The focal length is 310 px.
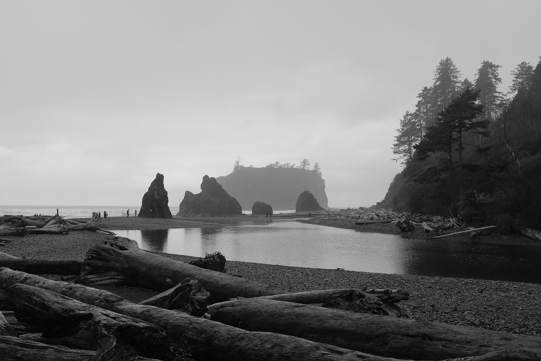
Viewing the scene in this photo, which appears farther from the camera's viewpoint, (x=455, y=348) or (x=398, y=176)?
(x=398, y=176)

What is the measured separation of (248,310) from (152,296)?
3.00 meters

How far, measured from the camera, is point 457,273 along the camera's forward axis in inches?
474

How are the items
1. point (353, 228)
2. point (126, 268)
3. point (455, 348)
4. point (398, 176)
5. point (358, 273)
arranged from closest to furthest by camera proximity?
point (455, 348) < point (126, 268) < point (358, 273) < point (353, 228) < point (398, 176)

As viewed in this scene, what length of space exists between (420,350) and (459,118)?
30849 mm

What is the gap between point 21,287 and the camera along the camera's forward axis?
4.02 metres

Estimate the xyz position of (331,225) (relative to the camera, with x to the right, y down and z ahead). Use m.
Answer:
(7.97, 5.92, 40.69)

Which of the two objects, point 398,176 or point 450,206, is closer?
point 450,206

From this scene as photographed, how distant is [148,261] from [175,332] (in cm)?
434

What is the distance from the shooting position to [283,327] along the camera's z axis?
4.02 meters

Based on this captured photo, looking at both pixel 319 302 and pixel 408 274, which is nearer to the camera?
pixel 319 302

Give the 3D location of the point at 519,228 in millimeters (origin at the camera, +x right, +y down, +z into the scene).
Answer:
(16511, 3210, 20656)

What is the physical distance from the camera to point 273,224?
4619 cm

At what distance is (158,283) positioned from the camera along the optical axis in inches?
281

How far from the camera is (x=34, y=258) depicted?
870cm

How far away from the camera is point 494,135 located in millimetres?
37562

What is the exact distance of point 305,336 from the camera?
12.5ft

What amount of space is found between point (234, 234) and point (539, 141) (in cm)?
2766

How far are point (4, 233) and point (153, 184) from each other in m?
34.5

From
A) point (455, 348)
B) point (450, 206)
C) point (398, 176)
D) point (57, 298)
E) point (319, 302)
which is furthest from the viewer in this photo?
point (398, 176)

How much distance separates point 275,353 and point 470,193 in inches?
1113

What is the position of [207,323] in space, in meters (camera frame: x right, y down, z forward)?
(-0.73, 1.66, 3.64)

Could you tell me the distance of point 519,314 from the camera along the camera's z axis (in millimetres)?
6324
